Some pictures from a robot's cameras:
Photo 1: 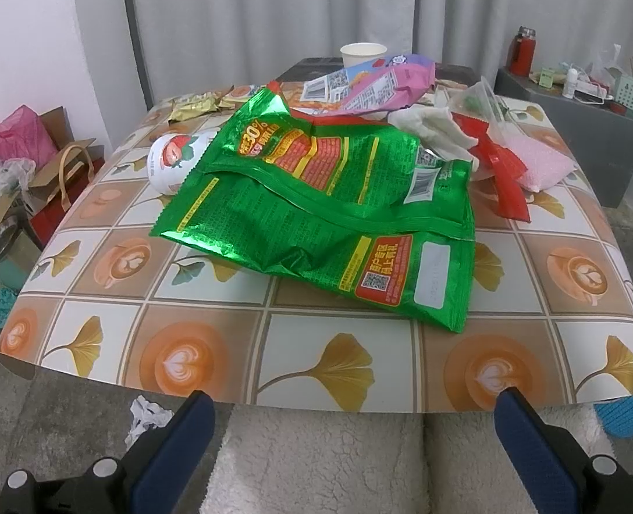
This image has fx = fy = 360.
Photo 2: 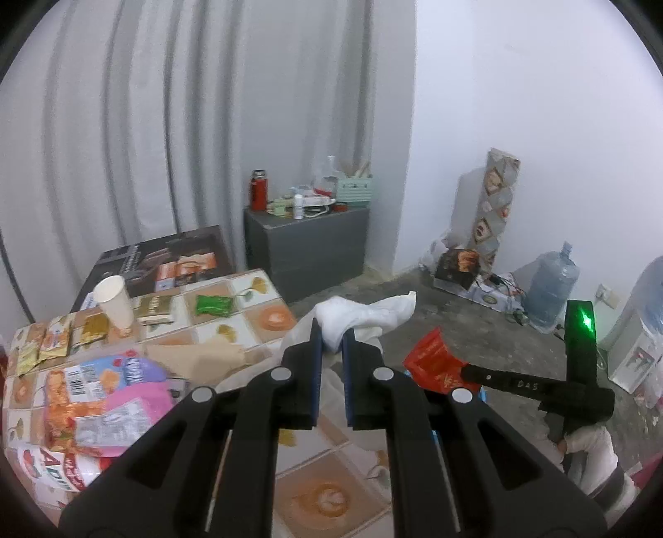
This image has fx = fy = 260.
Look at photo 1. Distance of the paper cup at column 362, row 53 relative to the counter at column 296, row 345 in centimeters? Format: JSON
{"result_cm": 48.7}

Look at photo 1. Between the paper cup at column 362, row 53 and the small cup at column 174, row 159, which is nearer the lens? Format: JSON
{"result": "small cup"}

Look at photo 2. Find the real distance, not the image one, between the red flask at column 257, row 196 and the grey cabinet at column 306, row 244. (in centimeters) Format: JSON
{"result_cm": 33.3}

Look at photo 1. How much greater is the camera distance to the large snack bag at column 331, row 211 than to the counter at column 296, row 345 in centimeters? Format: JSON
{"result_cm": 5.5}

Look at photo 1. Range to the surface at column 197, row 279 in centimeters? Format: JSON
{"result_cm": 27.4}

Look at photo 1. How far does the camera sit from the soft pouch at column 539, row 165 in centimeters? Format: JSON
{"result_cm": 31.3}

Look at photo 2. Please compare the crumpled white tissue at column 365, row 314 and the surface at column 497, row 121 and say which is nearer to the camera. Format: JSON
{"result": "crumpled white tissue at column 365, row 314"}

